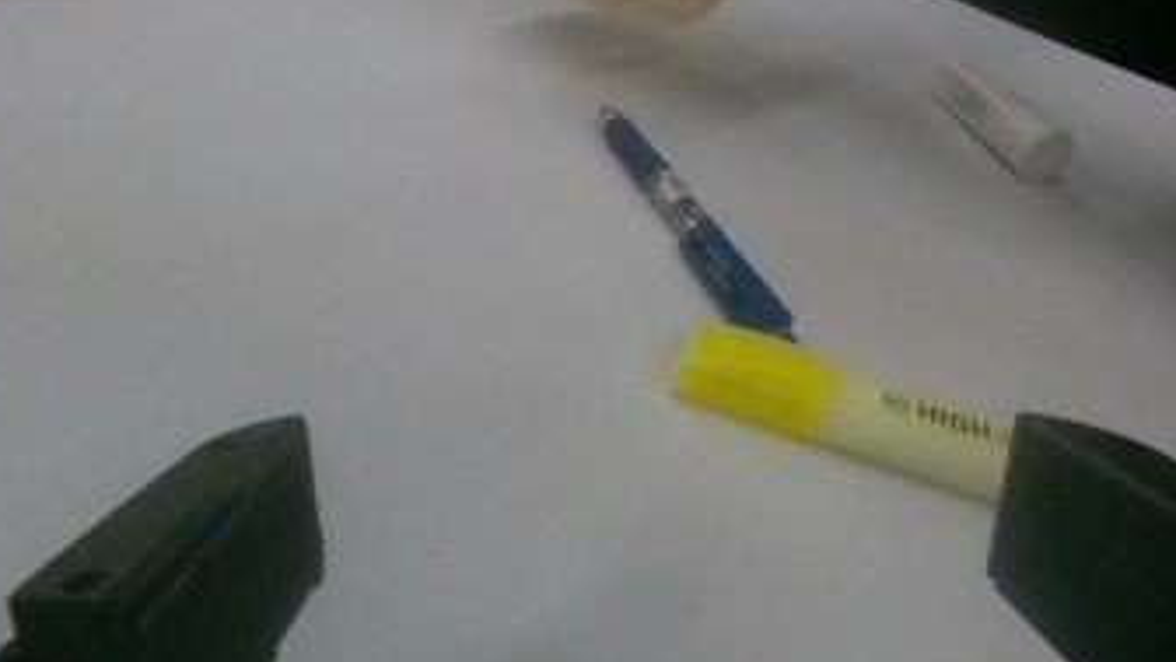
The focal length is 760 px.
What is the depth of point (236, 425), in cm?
17.8
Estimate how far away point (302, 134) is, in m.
0.273
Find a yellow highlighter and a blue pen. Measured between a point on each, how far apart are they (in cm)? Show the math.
Yellow highlighter: at (747, 373), depth ≈ 19.9 cm
Blue pen: at (747, 302), depth ≈ 23.1 cm
Difference across the image ≈ 2.3 cm
Depth difference = 23.1 − 19.9 = 3.2 cm
Straight-line distance = √(difference across the image² + depth difference²) = √(2.3² + 3.2²) = 3.9 cm
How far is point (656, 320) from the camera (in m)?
0.231
